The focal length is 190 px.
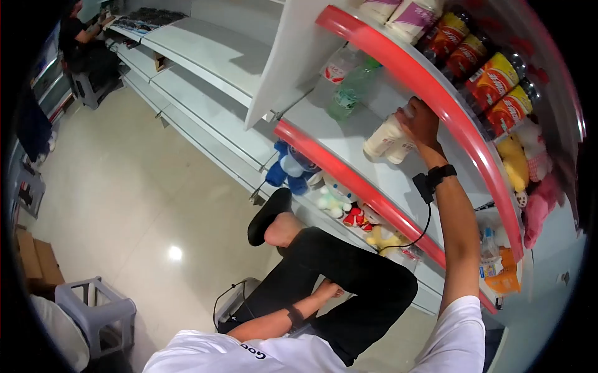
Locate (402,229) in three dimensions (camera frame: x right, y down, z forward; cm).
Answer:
(30.8, 12.9, 50.0)

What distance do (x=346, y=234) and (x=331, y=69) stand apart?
0.61 metres

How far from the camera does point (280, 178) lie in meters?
0.72

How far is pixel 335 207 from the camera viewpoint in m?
0.70

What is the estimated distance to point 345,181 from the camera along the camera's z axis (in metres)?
0.50

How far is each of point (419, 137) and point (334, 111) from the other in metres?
0.27

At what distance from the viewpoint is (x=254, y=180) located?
3.253ft

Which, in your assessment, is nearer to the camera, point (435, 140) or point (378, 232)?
point (435, 140)

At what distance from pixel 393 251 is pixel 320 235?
1.322 ft

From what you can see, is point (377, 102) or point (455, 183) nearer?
point (455, 183)

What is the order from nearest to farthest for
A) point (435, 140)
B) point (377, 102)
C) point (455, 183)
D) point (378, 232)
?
1. point (455, 183)
2. point (435, 140)
3. point (377, 102)
4. point (378, 232)

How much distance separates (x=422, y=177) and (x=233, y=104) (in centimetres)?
80.5

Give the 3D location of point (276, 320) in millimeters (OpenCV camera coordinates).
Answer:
(-54, 320, 371)

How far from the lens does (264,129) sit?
2.523 feet

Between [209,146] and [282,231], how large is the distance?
0.70m

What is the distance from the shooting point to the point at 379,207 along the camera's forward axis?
510 millimetres

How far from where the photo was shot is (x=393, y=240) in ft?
2.15

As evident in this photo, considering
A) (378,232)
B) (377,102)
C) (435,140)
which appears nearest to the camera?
(435,140)

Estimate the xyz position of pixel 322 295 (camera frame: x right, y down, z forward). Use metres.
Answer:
(0.064, 0.300, 0.459)

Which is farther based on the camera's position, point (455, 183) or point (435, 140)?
point (435, 140)

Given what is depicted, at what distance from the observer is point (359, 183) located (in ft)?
1.62

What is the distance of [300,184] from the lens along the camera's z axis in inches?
29.16

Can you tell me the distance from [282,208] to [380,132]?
1.268 ft
